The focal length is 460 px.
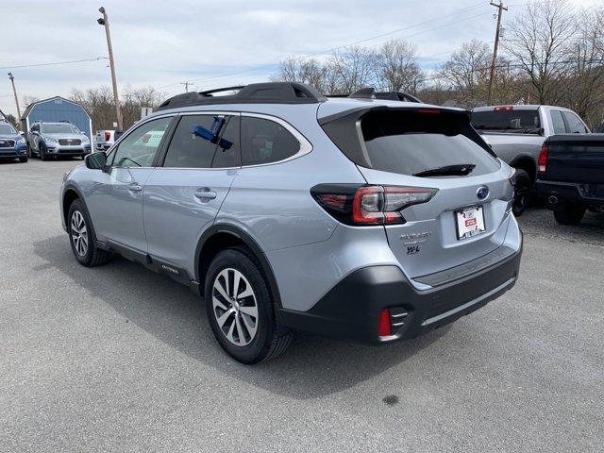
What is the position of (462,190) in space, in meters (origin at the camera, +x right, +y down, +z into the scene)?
(0.95, -0.21, 2.74)

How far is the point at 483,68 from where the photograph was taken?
126 feet

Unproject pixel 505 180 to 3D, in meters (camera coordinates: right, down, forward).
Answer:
(1.41, -0.32, 3.22)

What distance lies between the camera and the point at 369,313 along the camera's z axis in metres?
2.37

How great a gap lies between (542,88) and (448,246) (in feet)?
108

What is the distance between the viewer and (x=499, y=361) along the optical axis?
10.3 ft

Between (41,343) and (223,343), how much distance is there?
1.38 m

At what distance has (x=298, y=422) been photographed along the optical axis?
252 centimetres

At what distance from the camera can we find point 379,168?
251cm

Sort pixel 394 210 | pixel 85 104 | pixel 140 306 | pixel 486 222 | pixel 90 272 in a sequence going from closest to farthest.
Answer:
pixel 394 210, pixel 486 222, pixel 140 306, pixel 90 272, pixel 85 104

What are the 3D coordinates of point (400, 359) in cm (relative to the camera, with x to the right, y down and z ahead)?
(67, 91, 318)

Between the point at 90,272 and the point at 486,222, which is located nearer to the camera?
the point at 486,222

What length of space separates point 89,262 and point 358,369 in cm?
345

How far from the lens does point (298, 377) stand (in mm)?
2957

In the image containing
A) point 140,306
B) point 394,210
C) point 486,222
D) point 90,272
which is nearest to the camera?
point 394,210

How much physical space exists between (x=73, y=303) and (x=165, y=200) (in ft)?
4.81

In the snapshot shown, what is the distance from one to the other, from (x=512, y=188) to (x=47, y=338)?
3.63 metres

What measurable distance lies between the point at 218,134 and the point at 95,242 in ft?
7.76

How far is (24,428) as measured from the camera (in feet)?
8.07

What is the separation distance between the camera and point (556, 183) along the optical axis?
6.54m

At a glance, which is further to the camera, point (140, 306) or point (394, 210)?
point (140, 306)

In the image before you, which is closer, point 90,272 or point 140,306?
point 140,306

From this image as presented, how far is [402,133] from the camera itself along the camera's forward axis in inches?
111
